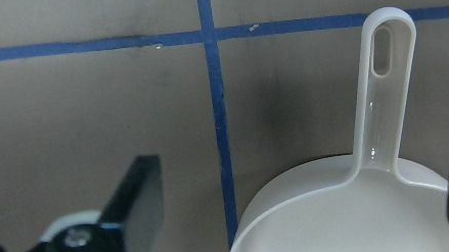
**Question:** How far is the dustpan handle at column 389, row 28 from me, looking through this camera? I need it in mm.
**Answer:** 369 millimetres

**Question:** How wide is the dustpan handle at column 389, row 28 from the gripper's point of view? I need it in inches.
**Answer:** 1.5 inches

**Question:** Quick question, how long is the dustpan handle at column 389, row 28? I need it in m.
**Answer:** 0.130 metres

